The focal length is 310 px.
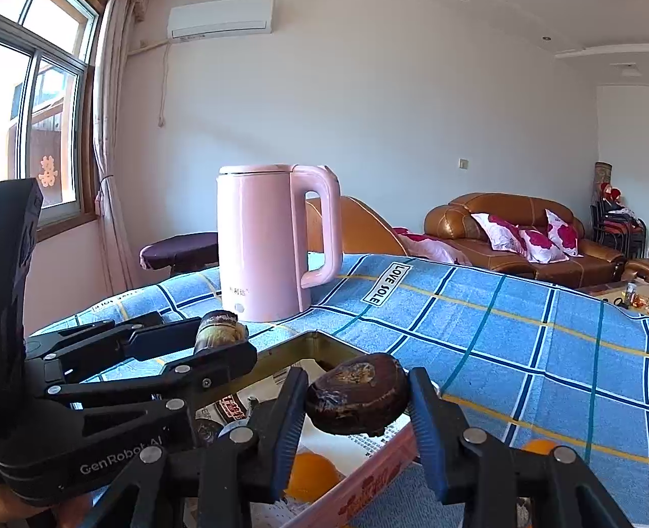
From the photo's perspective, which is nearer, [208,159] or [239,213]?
[239,213]

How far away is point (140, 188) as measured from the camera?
2.023 m

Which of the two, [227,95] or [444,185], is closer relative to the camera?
[227,95]

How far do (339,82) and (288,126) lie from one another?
0.552m

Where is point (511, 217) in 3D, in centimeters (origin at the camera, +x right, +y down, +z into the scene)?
(164.3, -45.0, 239.3)

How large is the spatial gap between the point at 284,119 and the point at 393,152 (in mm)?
916

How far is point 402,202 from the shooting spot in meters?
2.523

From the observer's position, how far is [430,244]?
1.488 m

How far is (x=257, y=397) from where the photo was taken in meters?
0.263

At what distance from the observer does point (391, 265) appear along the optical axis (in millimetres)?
488

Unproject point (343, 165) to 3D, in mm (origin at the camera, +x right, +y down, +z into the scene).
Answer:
(135, -774, 2349)

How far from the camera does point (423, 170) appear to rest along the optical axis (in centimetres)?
248.6

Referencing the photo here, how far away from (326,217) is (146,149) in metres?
2.222

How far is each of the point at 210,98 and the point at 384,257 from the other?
215.8cm

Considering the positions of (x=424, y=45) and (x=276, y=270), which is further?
(x=424, y=45)

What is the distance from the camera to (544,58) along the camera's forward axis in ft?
7.780

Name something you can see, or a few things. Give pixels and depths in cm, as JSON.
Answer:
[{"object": "dark brown wrinkled fruit", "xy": [357, 395], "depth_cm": 10.0}, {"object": "orange", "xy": [312, 476], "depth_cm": 15.5}]

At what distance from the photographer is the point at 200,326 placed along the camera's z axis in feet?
0.578
